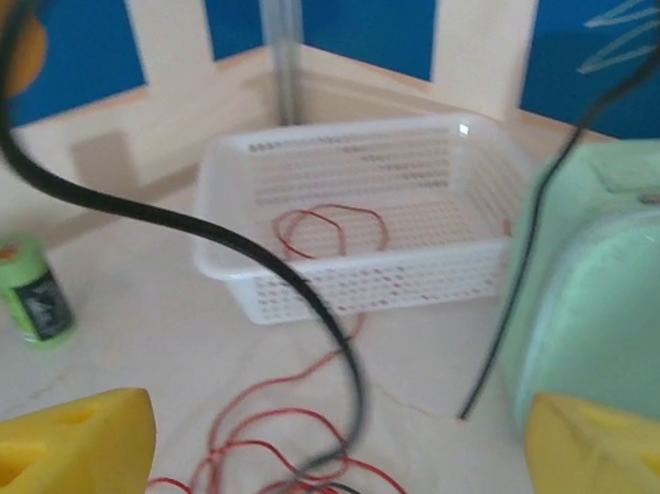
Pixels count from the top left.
(1) To push the green labelled cylinder seen at (14, 262) out of the shot without it ever being centred, should the camera turn right or left?
Solution: Right.
(2) Of the two sideways gaps around the white basket seen at (444, 178), is the gap to the left border the larger one?
Solution: Yes.
